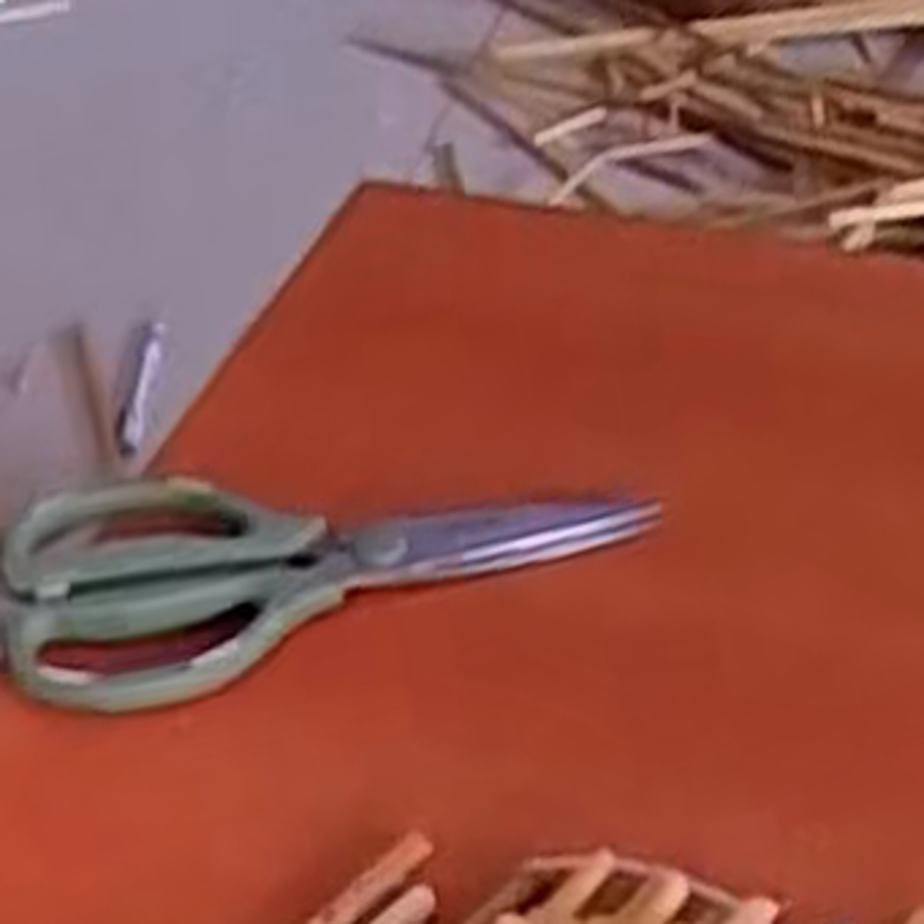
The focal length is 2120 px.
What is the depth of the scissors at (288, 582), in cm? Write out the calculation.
Opposite edges: (0, 591), (660, 508)
Real size across the view ≈ 21.4 cm
Size in the image = √((660 − 0)² + (591 − 508)²) = 665 px
Distance = focal length × real size / size in the image = 2120 × 21.4 / 665 = 68.2 cm
